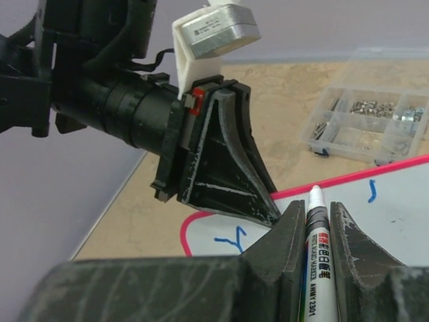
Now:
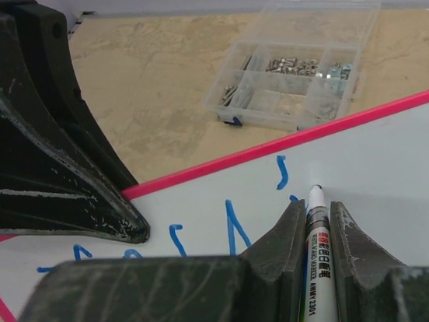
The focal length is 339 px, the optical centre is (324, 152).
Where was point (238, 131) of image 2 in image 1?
[325, 161]
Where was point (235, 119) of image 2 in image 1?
[323, 150]
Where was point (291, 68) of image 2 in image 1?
[372, 109]
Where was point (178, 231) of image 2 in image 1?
hidden
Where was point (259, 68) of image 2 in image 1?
[345, 109]
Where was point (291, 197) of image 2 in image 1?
[372, 212]
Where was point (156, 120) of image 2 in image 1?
[260, 148]
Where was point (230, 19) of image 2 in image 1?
[322, 66]
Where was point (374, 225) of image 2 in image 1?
out of view
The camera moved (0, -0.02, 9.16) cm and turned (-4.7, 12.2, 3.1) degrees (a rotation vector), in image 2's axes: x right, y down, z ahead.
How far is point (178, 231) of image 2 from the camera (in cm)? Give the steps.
Match in image 1: hidden, so can't triangulate
Depth ≈ 18.5 cm
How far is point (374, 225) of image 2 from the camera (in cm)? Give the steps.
Match in image 1: out of view, so can't triangulate
Depth ≈ 19.3 cm
